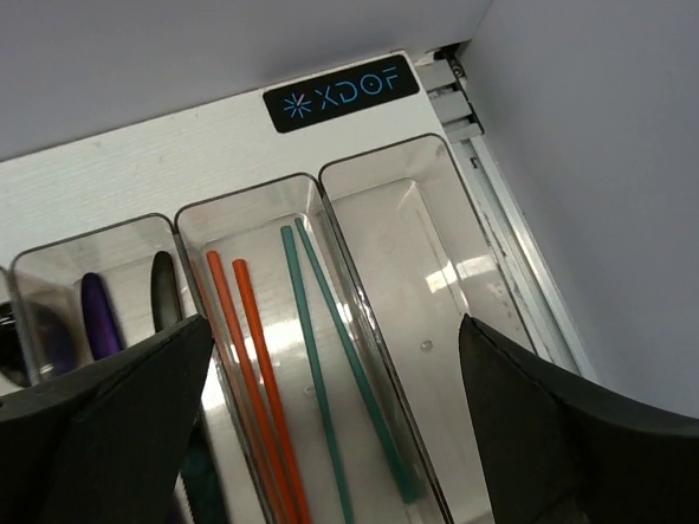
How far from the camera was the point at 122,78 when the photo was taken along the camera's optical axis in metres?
0.271

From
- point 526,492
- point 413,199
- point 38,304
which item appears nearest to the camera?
point 526,492

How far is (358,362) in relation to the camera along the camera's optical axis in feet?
0.947

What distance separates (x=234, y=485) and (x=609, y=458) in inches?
9.79

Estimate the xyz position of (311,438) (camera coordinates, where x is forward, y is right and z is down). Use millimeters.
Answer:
(276, -23, 106)

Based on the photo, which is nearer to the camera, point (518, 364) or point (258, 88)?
point (518, 364)

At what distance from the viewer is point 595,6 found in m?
0.258

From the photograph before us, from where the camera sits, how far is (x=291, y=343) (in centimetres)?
28.8

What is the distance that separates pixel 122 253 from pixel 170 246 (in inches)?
1.08

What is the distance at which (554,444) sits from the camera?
79 millimetres

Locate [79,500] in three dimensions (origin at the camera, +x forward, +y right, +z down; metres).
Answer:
(0.078, -0.046, 0.041)

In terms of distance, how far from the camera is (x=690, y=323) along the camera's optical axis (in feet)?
0.870

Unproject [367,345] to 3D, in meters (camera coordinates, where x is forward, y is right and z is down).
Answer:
(0.290, 0.011, 0.053)

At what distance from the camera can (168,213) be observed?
0.975ft

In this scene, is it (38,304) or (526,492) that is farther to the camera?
(38,304)

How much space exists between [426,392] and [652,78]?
8.45 inches

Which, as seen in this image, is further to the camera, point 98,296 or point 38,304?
point 98,296

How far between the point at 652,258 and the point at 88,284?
1.109 ft

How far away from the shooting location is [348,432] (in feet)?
0.916

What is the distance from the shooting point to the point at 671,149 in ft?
0.795

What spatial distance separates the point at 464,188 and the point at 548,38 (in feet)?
0.407

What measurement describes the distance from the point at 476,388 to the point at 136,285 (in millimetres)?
227

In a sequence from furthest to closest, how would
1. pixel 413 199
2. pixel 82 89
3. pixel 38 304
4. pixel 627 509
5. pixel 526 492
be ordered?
pixel 413 199 > pixel 82 89 > pixel 38 304 > pixel 526 492 > pixel 627 509
